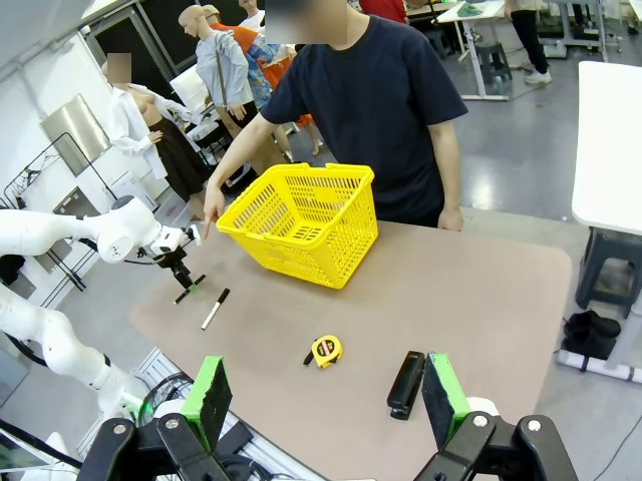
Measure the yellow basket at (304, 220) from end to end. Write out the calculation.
Physical span ≈ 38.9 cm
Edge pixels: (218, 226), (376, 226)
Span in the image = 376 − 218 = 158 px
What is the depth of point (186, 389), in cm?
97.7
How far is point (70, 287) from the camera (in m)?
3.621
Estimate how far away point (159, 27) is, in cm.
355.3
